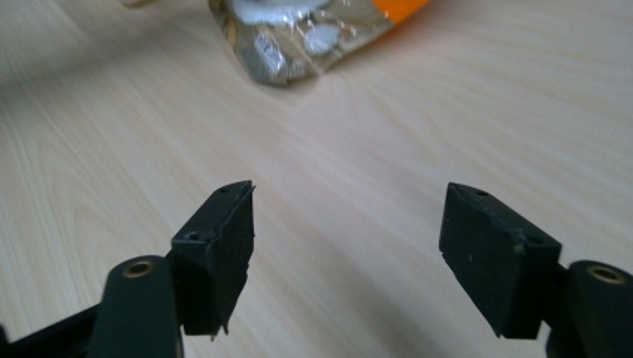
distance camera point x=236, y=109

23.2 cm

how far apart point x=72, y=212 and point x=505, y=269

24.0 cm

what depth is point x=287, y=257 at

16.9 cm

Is it the case that point x=505, y=269 lies farther from the camera than point x=72, y=212? True or false?

false

